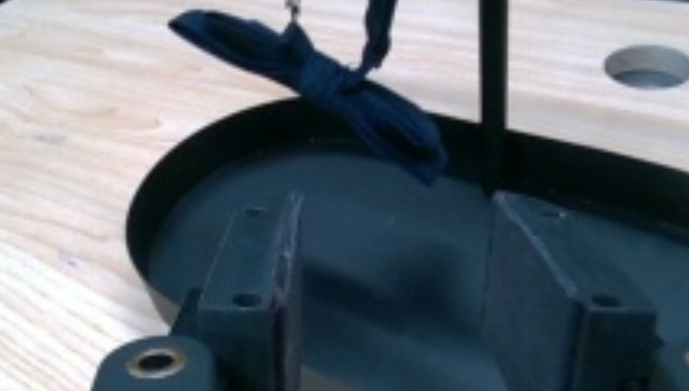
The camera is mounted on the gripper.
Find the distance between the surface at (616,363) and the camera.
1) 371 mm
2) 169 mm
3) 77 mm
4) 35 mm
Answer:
3
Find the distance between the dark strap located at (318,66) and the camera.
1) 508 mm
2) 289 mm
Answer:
2
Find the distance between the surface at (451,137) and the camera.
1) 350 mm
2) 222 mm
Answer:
1
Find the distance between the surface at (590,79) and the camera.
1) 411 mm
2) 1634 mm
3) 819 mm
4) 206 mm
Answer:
1
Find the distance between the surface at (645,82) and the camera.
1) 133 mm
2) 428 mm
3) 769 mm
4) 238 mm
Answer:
2
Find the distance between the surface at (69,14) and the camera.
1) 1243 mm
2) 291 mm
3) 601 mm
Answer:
3
